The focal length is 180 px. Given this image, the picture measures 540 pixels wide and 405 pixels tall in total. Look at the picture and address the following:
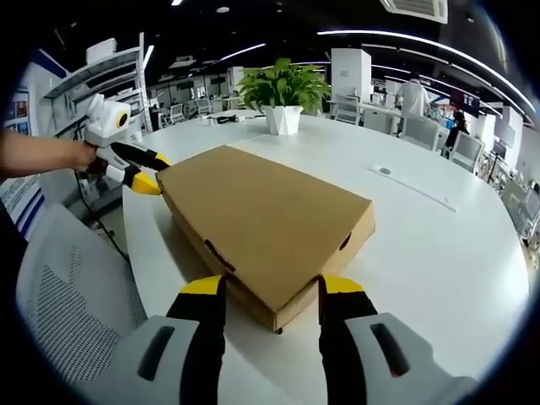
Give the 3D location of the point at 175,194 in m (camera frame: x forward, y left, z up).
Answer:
(0.191, 0.115, 0.007)

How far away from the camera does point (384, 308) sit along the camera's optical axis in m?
0.153

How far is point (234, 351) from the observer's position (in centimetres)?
13.1

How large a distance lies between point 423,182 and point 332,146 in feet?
1.131

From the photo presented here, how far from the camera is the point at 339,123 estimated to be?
96.0 centimetres

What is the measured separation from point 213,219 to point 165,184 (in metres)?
0.124

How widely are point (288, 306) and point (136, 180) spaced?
0.805 feet

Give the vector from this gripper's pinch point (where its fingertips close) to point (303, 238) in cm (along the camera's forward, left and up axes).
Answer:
(0.1, -1.3, 2.7)

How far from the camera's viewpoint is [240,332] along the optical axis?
150 mm

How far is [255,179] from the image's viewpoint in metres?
0.204

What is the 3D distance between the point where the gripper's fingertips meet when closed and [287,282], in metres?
0.028

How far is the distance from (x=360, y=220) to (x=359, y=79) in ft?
18.683

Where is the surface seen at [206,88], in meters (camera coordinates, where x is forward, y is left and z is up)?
(5.578, 2.498, 4.323)

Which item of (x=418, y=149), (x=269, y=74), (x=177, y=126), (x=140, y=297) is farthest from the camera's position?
(x=177, y=126)

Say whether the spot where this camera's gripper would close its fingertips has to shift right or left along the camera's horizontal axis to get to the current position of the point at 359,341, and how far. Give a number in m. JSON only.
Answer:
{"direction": "right", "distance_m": 0.020}

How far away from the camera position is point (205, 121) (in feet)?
3.908

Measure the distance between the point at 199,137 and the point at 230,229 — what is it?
0.818 m

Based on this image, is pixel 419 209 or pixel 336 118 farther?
pixel 336 118

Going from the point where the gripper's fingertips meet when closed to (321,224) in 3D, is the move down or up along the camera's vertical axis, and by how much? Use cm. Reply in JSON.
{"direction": "up", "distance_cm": 3.5}

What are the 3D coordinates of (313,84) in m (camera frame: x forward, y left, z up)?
(0.599, -0.172, 0.467)

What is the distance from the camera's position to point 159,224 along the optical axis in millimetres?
293

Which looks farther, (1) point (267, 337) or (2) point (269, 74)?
(2) point (269, 74)

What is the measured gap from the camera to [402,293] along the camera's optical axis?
0.162 m

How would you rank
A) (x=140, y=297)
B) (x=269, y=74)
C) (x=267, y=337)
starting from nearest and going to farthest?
(x=267, y=337)
(x=140, y=297)
(x=269, y=74)

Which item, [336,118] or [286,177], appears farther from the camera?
[336,118]

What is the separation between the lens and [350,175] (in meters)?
0.417

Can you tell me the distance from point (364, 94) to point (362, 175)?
18.011 ft
